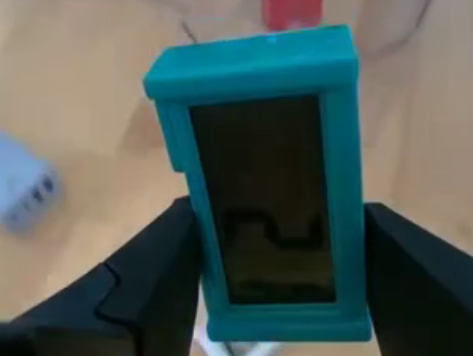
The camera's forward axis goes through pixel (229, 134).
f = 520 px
Q1. position of the teal-blue little clock wrt camera, x forward, y left, z up, units centimeters?
A1. (8.5, -0.4, 0.6)

